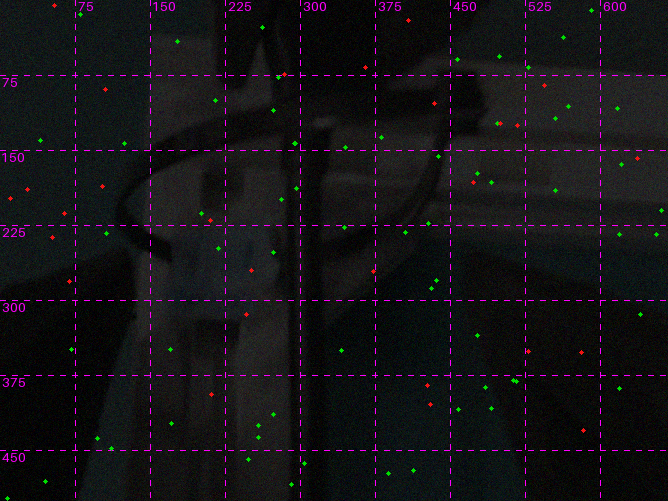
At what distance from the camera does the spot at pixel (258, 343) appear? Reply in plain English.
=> 17.7cm from the camera.
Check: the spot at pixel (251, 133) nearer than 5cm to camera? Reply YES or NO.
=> NO
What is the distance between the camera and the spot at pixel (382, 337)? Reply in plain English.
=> I'd estimate 21.1cm.
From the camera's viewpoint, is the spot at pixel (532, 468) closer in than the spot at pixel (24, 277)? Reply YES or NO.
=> YES
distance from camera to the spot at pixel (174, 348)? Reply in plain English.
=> About 17.4cm.
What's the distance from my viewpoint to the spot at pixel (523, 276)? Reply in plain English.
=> Around 13.7cm.
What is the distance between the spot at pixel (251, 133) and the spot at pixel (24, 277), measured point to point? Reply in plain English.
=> ~9.4cm
